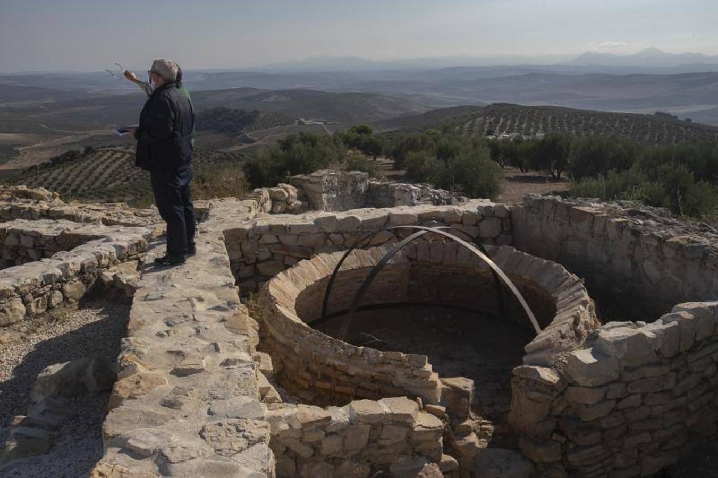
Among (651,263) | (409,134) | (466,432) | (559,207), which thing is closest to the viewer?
(466,432)

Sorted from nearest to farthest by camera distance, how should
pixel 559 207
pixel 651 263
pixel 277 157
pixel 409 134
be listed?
pixel 651 263, pixel 559 207, pixel 277 157, pixel 409 134

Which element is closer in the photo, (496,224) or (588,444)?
(588,444)

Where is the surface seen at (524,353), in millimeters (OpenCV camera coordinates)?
(1789, 1236, 6043)

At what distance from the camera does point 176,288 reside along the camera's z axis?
474 centimetres

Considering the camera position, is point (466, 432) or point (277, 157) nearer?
point (466, 432)

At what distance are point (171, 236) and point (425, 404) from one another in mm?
2831

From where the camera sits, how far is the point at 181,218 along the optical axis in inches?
203

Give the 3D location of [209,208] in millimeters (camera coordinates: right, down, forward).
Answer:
(-2159, -440, 8070)

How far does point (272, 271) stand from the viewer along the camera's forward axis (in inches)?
271

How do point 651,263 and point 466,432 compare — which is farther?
point 651,263

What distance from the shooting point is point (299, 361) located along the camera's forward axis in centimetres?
462

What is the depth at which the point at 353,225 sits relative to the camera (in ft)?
22.7

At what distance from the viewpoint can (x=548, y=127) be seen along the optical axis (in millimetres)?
43656

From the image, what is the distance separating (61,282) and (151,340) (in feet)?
9.29

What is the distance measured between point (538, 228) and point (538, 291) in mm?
1419

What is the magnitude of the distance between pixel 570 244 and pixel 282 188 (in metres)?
5.27

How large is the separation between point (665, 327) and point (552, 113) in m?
49.6

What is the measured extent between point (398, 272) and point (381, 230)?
1.36 metres

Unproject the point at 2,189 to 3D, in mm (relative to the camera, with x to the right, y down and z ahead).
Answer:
(-7769, -1083, 12203)

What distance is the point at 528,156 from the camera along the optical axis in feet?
74.7

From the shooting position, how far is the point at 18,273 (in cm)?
587

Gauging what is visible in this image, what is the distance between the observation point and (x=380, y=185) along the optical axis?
11.7m
